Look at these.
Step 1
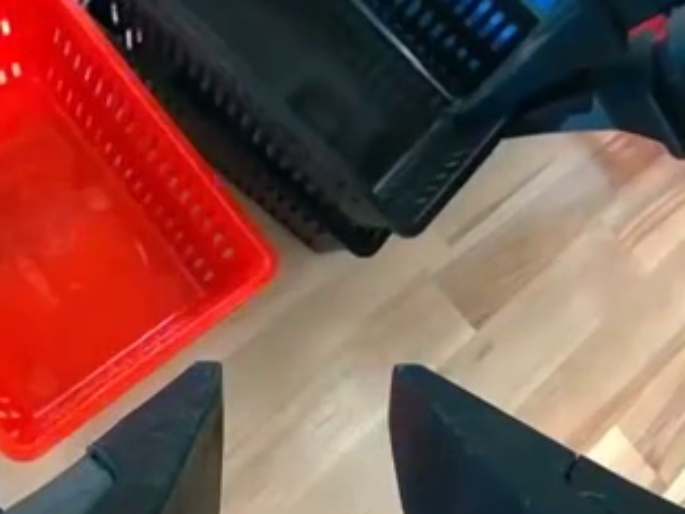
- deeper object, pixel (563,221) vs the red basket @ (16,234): pixel (563,221)
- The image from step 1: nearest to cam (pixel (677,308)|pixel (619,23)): pixel (619,23)
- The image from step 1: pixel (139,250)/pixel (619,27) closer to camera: pixel (619,27)
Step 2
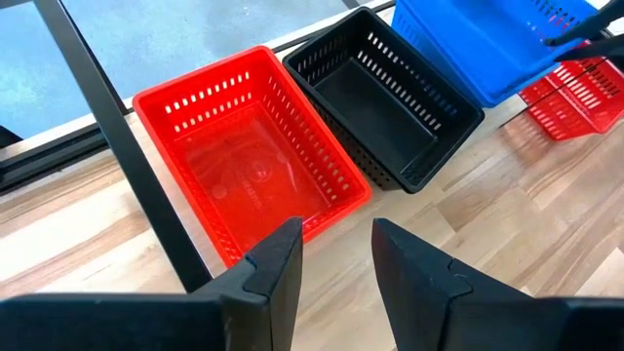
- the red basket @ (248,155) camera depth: 29 cm
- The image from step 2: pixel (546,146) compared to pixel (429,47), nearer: pixel (429,47)
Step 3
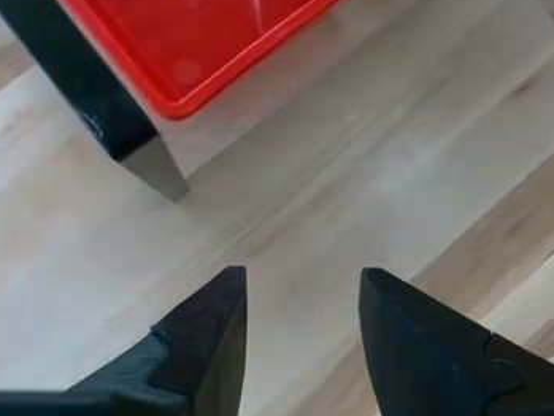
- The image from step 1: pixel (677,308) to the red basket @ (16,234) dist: 38 cm
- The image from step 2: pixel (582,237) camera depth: 39 cm
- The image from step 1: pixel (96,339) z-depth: 29 cm
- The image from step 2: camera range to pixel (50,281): 27 cm
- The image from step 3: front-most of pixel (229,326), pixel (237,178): pixel (229,326)
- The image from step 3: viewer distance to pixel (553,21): 31 cm
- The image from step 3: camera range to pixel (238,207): 29 cm
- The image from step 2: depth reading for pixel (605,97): 46 cm
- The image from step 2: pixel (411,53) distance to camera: 30 cm
